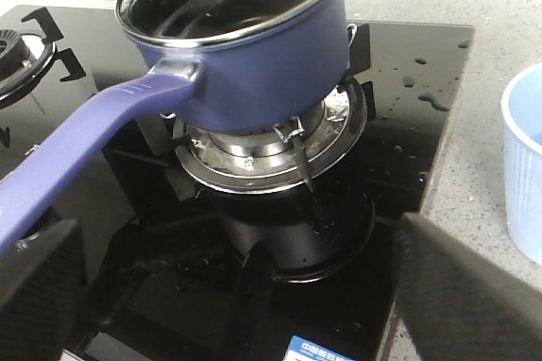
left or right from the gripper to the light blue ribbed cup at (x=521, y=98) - right
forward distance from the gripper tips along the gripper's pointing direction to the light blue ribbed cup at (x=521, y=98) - 14.6 cm
